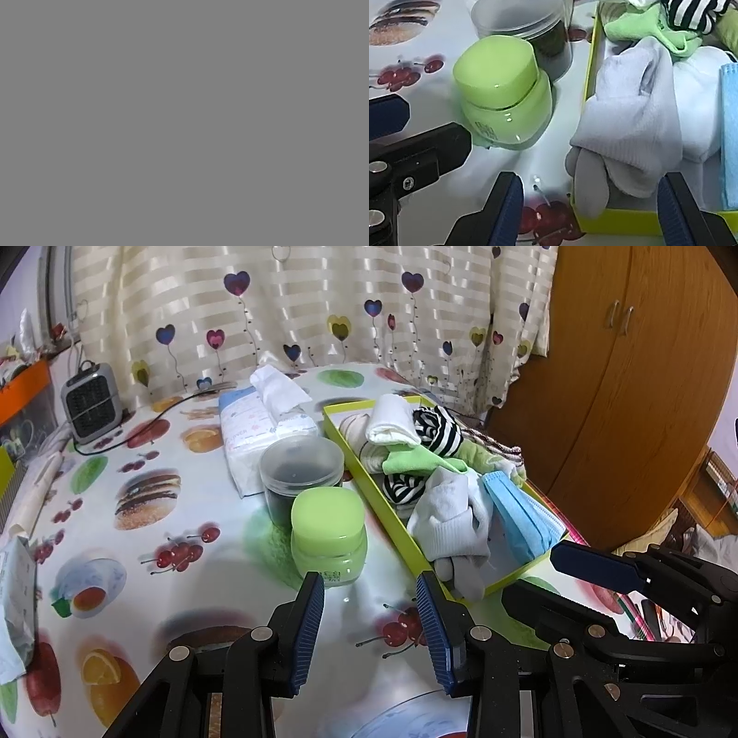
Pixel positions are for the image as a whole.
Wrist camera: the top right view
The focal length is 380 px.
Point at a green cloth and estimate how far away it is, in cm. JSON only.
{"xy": [644, 28], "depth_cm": 22.2}
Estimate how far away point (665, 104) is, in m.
0.185
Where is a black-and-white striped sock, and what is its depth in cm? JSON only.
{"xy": [700, 0], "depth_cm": 23.2}
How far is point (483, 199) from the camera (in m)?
0.226
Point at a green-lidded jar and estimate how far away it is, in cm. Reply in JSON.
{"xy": [502, 93], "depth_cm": 21.3}
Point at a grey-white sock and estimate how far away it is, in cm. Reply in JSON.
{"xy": [632, 118], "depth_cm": 17.7}
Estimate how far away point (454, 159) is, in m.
0.143
